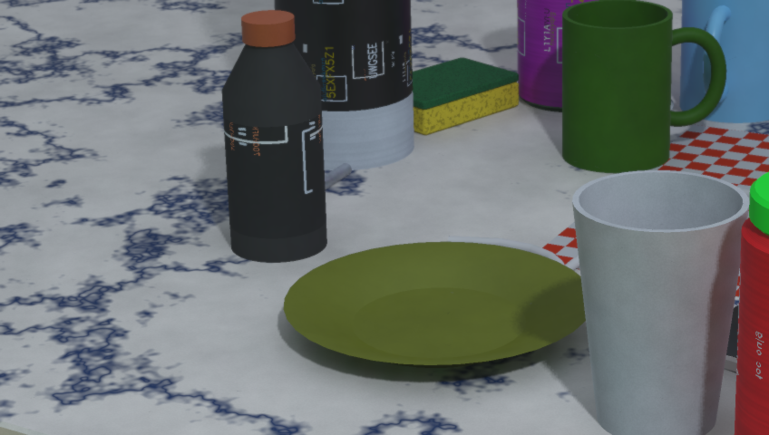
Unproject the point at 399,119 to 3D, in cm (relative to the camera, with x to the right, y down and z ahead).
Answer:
(1.0, -6.4, 134.6)

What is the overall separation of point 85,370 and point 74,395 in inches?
1.17

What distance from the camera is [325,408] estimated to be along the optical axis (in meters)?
1.019

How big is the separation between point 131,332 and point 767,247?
386mm

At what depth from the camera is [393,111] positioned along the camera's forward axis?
1.339 meters

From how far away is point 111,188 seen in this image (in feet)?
4.338

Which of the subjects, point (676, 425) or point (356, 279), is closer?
point (676, 425)

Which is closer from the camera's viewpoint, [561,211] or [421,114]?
[561,211]

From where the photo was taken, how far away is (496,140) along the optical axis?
4.547 ft

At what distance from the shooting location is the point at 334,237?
1.231 m

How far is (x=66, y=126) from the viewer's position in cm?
144.1

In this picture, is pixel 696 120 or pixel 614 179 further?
pixel 696 120

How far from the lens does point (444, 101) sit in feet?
4.597

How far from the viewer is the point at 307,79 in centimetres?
117.6

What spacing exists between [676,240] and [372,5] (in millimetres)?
430

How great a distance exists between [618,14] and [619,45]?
0.066m

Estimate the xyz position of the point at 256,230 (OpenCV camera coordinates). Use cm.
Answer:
(-7.3, 0.8, 119.2)
